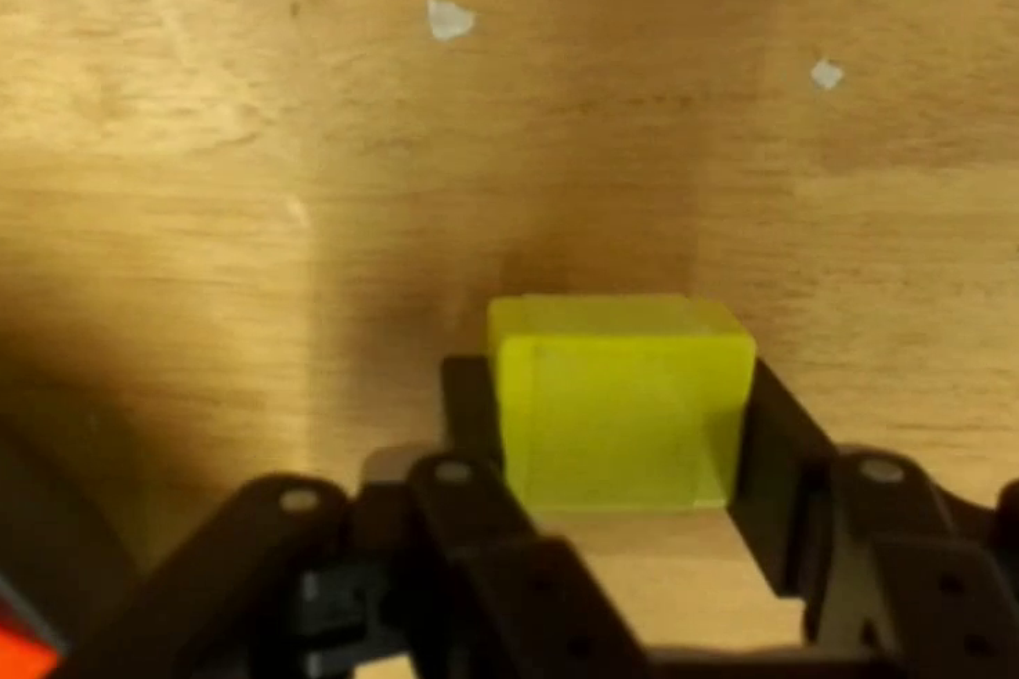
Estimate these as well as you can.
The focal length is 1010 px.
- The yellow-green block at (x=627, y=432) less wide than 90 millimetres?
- Yep.
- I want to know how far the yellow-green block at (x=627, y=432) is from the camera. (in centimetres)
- It's roughly 15.1 centimetres from the lens.
